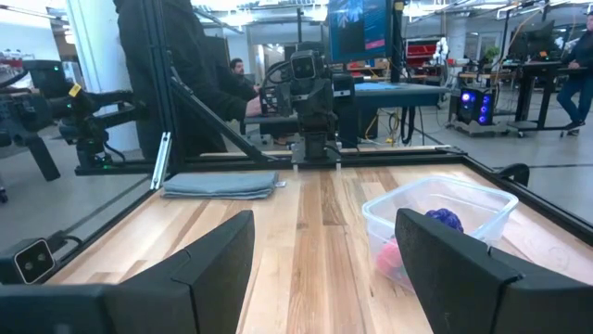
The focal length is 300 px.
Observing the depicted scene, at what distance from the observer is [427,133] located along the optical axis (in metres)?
4.687

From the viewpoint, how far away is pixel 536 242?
421 millimetres

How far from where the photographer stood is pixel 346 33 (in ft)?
3.926

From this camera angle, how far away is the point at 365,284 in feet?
1.183

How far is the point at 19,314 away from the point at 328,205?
540mm

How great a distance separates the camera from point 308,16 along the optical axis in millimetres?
4409

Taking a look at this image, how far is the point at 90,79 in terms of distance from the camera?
346.2 centimetres

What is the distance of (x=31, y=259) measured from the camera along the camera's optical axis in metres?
0.365

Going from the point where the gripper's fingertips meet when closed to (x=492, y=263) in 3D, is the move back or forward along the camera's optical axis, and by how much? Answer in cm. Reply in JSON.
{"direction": "back", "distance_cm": 4.4}

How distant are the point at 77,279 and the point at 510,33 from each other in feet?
19.211

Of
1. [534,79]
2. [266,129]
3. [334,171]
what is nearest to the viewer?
[334,171]

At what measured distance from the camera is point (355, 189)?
0.630 meters

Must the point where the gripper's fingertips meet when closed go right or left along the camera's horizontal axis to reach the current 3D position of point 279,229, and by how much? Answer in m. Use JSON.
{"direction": "left", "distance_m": 0.040}

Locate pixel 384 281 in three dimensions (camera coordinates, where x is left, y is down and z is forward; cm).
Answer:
(-10.6, 13.7, 36.5)

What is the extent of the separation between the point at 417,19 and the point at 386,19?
4380mm

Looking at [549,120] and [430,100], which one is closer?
[430,100]

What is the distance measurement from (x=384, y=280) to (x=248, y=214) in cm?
31.7

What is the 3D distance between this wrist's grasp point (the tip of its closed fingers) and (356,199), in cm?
48.6

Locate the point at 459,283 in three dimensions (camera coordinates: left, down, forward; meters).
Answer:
(-0.038, 0.027, 0.071)

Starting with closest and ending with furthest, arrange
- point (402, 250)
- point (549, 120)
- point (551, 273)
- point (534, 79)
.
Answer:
1. point (551, 273)
2. point (402, 250)
3. point (534, 79)
4. point (549, 120)

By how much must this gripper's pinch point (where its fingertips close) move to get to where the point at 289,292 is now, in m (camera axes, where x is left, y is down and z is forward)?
(0.020, 0.127, 0.245)

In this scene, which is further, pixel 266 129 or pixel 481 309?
pixel 266 129

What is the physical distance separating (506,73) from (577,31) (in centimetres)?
89.9

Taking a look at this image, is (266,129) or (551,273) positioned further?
(266,129)

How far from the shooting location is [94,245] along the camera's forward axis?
1.516 ft

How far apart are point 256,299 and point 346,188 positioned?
34.7cm

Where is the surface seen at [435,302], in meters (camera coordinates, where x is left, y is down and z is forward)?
(-0.038, 0.037, 0.082)
